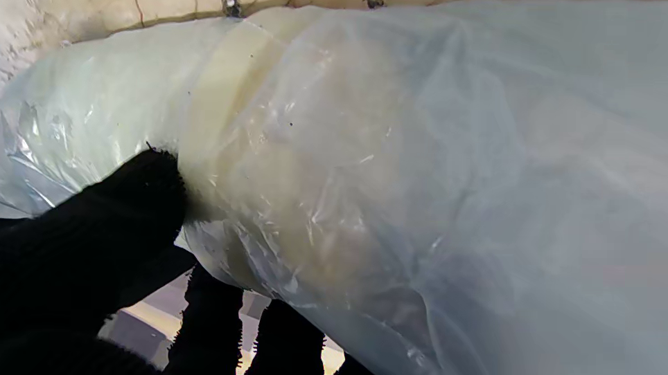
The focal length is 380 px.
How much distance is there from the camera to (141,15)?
14.8cm

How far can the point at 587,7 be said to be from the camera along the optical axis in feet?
0.262

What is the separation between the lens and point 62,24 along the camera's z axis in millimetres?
169

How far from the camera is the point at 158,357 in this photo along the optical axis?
1.558 feet

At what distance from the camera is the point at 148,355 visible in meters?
0.482

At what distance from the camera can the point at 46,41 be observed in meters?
0.188

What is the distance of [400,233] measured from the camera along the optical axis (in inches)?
3.09

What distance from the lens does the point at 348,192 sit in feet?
0.267

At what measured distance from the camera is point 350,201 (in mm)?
81
